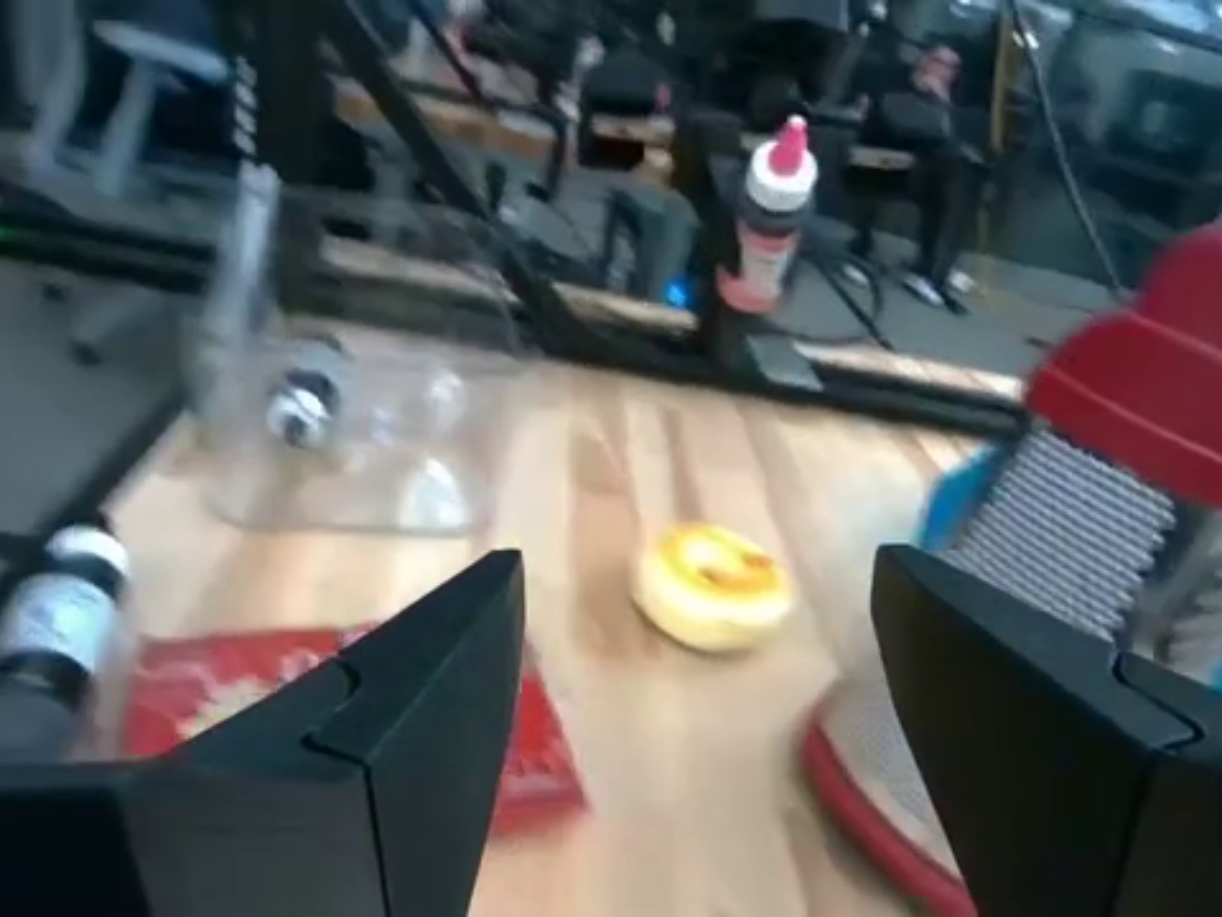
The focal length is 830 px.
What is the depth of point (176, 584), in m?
0.37
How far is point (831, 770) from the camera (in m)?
0.34
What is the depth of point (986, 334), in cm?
383.0
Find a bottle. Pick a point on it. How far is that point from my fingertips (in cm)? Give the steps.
Where the fingertips would meet: at (722, 592), depth ≈ 10.9 cm
Bottle: at (24, 717), depth ≈ 27.2 cm
Forward = object depth - fingertip depth = 27.2 - 10.9 = 16.3 cm
Right of the fingertips ≈ -21.5 cm
Down from the fingertips ≈ 7.0 cm
Total distance = √(forward² + right² + down²) = √(16.3² + (-21.5)² + 7.0²) = 27.9 cm
